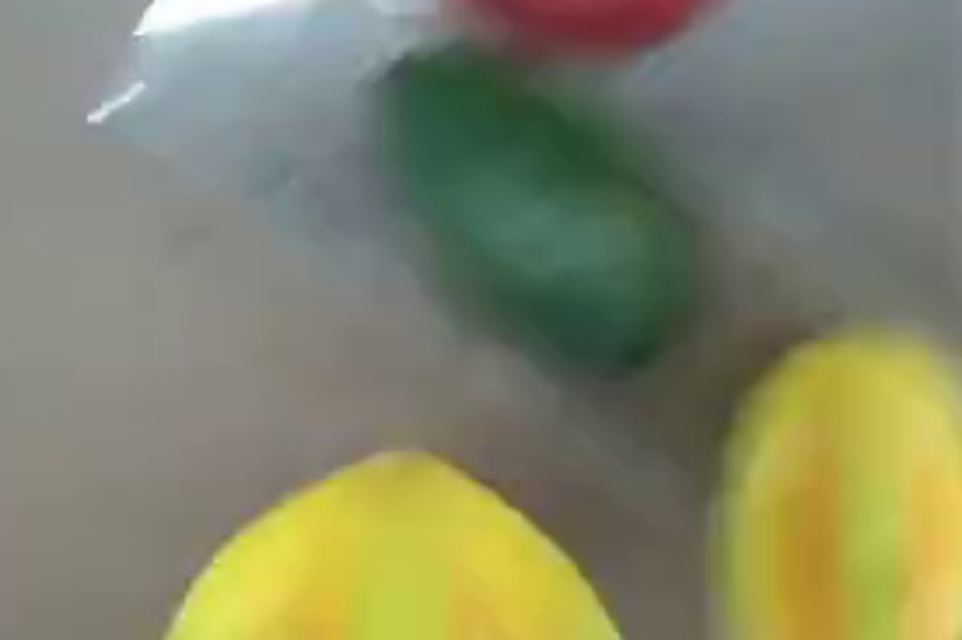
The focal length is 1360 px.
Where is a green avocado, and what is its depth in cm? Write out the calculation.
Pixel: (547, 215)
Endpoints: (391, 66), (666, 340)
Apparent span = sqrt((666 - 391)^2 + (340 - 66)^2) = 388 px
True span ≈ 9.4 cm
Distance from the camera = focal length * true span / apparent span = 1360 * 9.4 / 388 = 32.9 cm
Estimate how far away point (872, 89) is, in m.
0.383
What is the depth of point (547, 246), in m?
0.319
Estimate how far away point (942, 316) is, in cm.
40.5
